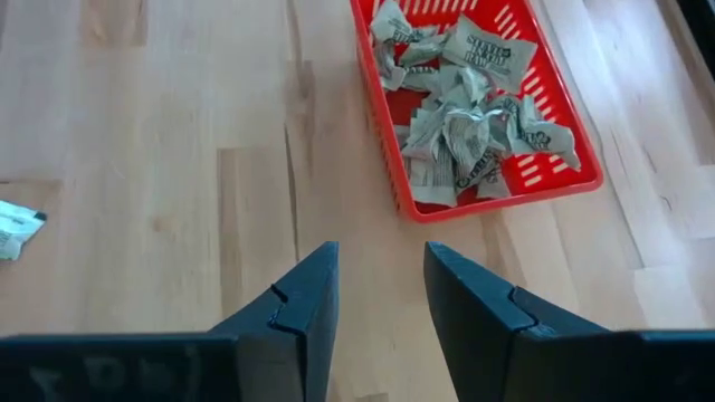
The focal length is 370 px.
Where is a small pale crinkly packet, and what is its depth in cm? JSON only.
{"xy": [475, 48], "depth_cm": 23.8}
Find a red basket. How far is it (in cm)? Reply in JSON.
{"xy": [540, 178], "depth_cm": 23.0}
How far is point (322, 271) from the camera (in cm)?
8.4
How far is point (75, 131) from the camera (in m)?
0.22
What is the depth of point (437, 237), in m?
0.23
